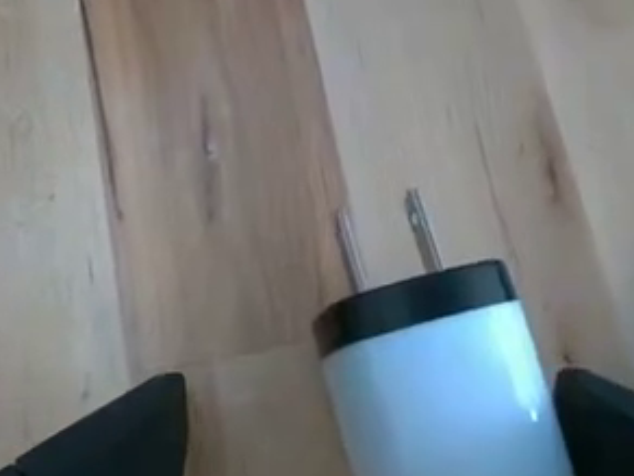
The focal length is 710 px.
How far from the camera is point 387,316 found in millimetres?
95

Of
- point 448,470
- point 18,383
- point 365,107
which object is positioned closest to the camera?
point 448,470

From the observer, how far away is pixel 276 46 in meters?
0.142

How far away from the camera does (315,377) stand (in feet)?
0.401

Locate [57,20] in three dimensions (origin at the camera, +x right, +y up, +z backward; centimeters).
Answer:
(-5.1, 4.3, -14.0)

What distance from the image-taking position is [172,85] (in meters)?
0.138

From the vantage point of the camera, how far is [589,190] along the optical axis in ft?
0.449

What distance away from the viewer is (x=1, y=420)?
0.381 feet

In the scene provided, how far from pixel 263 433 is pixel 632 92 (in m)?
0.100

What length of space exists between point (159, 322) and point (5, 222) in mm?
34

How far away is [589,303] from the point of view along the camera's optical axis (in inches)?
5.11

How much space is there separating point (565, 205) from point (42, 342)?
100 millimetres

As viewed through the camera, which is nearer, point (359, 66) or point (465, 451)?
point (465, 451)

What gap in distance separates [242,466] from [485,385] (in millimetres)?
47

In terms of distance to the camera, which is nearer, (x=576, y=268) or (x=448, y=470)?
(x=448, y=470)

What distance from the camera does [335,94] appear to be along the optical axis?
0.458 feet

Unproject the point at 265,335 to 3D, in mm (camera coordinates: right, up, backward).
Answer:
(-9, -17, -124)

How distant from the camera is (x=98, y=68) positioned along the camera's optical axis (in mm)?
138

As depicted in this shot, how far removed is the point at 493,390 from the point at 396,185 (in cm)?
5.3

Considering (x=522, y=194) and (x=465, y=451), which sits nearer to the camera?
(x=465, y=451)

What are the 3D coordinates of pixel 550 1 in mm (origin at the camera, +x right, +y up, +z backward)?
(49, 49, -150)

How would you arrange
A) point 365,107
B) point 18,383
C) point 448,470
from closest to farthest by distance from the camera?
1. point 448,470
2. point 18,383
3. point 365,107

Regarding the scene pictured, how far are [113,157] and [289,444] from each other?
2.43 inches
